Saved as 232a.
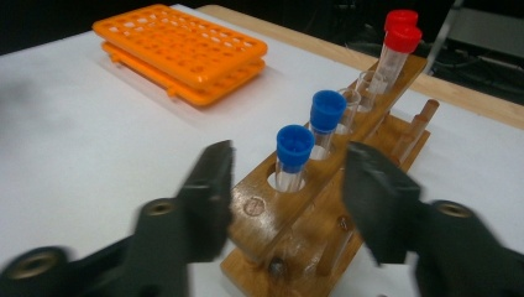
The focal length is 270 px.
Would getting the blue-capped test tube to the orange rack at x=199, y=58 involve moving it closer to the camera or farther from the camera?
Farther.
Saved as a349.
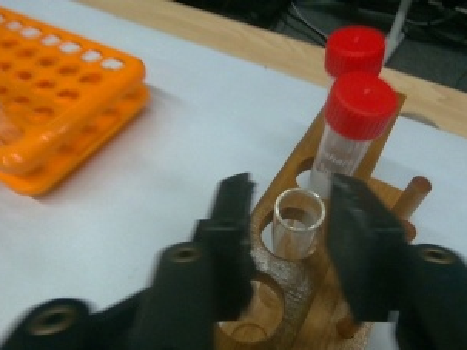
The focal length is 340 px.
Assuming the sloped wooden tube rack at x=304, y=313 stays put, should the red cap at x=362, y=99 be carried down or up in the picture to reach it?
Down.
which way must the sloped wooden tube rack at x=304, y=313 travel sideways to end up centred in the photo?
Left.
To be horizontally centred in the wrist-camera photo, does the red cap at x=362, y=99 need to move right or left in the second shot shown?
Left.
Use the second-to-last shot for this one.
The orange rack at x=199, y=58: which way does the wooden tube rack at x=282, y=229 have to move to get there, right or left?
Left.
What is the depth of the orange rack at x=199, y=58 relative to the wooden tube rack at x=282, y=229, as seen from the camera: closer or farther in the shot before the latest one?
Farther.
